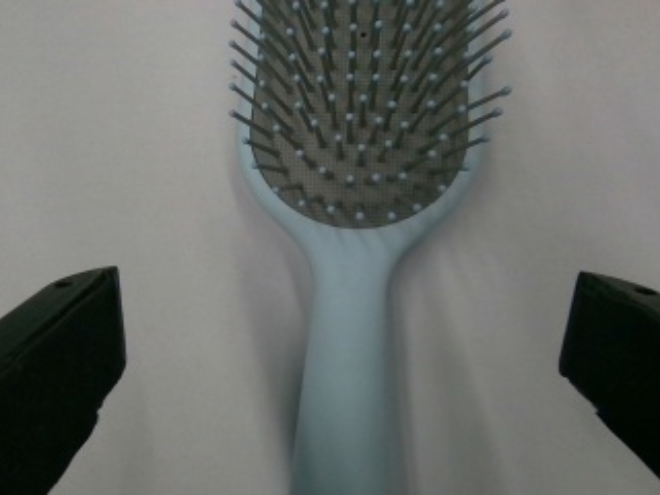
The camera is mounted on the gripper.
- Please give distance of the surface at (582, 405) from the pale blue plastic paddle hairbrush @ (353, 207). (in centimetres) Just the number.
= 8.9
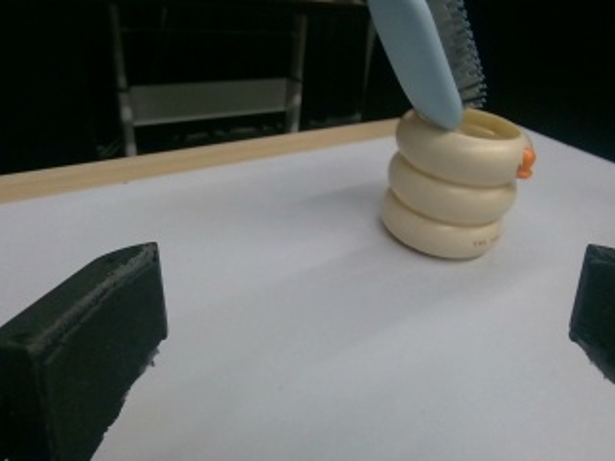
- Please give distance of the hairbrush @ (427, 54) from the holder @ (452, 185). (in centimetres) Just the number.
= 9.3
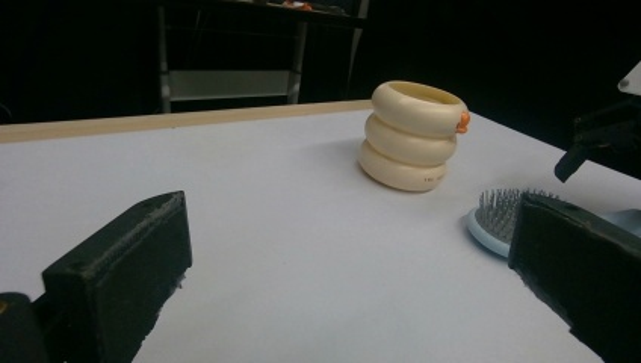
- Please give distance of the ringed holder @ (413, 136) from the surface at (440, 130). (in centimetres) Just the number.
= 2.6
